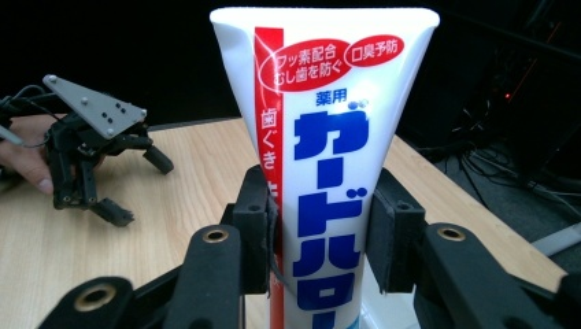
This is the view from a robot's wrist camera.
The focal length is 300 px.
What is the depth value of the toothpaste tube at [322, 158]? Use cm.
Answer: 7.8 centimeters.
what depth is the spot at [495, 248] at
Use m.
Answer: 0.383 meters.
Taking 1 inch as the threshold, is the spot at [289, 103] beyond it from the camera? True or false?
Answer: True.
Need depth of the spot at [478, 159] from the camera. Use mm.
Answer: 1840 millimeters.
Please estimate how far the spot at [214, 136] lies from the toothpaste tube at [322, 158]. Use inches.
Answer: 17.2 inches.
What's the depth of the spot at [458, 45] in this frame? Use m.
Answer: 1.497 meters.
